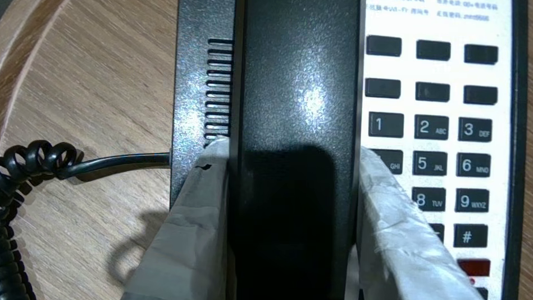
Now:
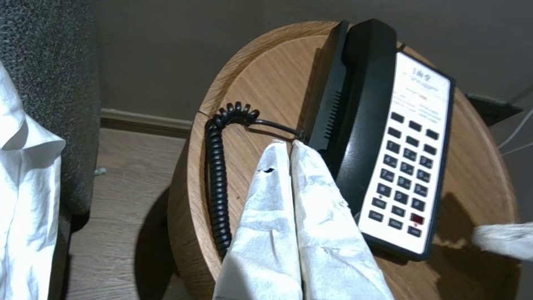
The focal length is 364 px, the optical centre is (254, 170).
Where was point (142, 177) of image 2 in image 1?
hidden
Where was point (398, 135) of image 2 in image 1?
[394, 90]
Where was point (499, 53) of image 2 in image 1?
out of view
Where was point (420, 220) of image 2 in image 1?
[482, 268]
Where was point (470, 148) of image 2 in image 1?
out of view
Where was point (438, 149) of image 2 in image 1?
[501, 86]
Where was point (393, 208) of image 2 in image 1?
hidden
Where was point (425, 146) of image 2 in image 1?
[467, 92]
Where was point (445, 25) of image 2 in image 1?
out of view
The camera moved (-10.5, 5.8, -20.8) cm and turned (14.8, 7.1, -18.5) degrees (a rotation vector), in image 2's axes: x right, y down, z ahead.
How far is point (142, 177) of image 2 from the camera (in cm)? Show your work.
Same point in image 1: hidden, so can't triangulate
Depth by eye ~ 93.4 cm
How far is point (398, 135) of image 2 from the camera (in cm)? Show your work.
Same point in image 1: (394, 90)
Lens distortion: small
Without the rotation = (394, 90) rotated by (-14.8, -7.1, 18.5) degrees = (346, 224)
Parallax in y = 224 - 135 = 89 px
Pixels from centre = 224 - 170 = 54 px
Depth = (focal length * move down - pixels from centre * move ahead) / parallax = (364 * 5.8 - 54 * (-20.8)) / 89 = (2111.2 - (-1123.2)) / 89 = 3234.4 / 89 = 36.3 cm
